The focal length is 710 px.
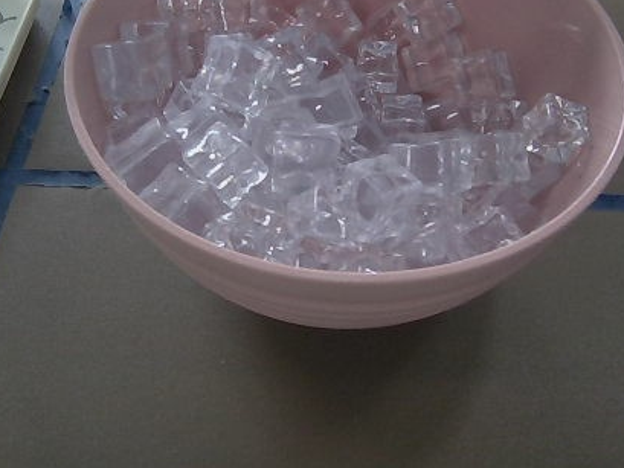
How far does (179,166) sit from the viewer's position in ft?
0.79

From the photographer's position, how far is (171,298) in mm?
300

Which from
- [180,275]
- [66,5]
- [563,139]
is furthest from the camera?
[66,5]

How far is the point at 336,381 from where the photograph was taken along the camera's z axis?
281 mm

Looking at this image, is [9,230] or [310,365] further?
[9,230]

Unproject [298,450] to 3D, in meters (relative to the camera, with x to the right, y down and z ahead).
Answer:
(-0.005, 0.080, 0.266)

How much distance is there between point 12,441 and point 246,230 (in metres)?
0.12

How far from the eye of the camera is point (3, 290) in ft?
0.98

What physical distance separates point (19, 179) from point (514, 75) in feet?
0.77

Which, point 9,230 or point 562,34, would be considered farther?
point 9,230

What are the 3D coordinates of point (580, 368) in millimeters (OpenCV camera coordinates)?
(107, 53, 288)

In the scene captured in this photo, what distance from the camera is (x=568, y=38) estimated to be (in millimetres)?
281

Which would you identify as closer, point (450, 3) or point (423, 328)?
point (423, 328)

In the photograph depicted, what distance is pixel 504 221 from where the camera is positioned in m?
0.24

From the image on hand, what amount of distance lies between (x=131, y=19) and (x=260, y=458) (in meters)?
0.18

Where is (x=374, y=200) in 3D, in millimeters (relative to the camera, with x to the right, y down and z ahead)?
(21, -11, 241)

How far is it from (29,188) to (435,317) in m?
0.20

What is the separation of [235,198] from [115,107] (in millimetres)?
62

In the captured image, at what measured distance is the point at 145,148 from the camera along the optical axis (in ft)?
0.79

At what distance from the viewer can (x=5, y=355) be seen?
28.3cm

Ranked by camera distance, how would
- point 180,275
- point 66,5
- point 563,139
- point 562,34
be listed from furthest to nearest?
point 66,5 > point 180,275 > point 562,34 > point 563,139

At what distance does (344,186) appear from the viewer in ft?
0.80

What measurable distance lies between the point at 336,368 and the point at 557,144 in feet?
0.40
